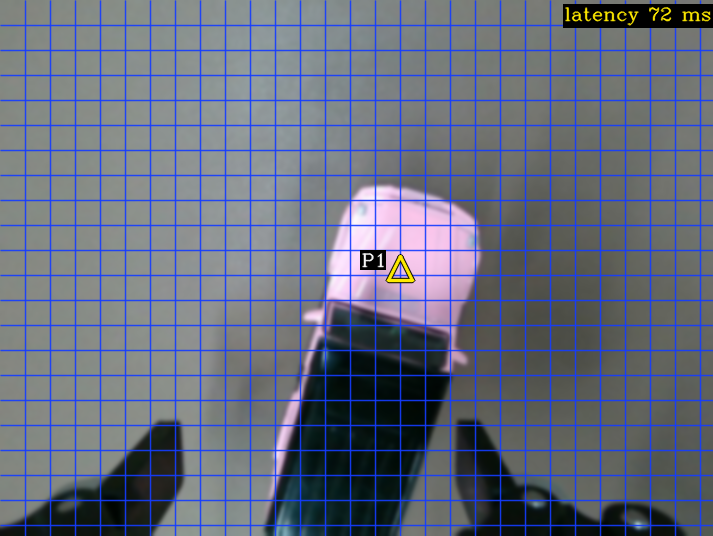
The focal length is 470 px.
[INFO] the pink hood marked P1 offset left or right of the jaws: Right 2.8 cm.
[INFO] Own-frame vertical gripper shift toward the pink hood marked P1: Up.
